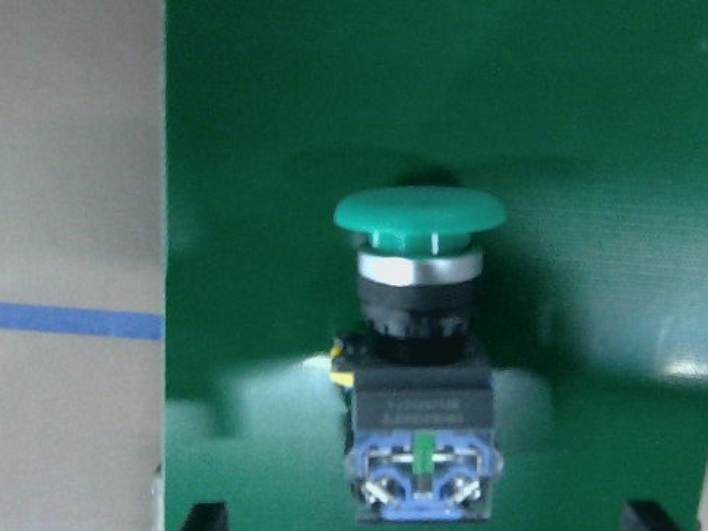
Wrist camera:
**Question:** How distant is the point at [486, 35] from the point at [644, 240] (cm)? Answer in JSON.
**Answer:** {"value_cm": 6.7}

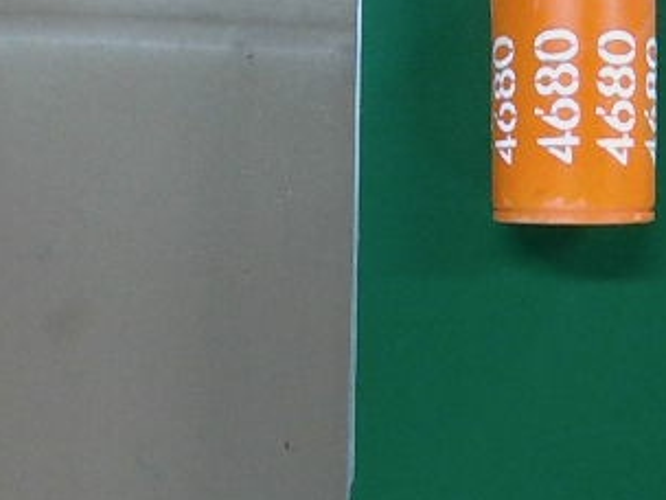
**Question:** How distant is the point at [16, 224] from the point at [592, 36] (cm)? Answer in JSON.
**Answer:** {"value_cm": 23.3}

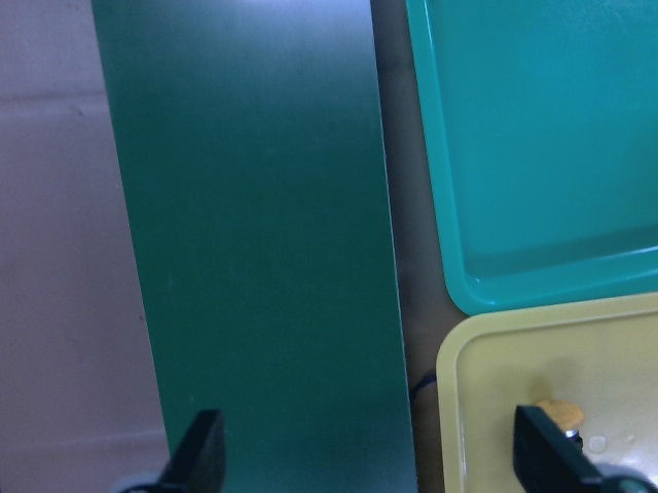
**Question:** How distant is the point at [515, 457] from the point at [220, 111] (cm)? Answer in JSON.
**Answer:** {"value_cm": 21.3}

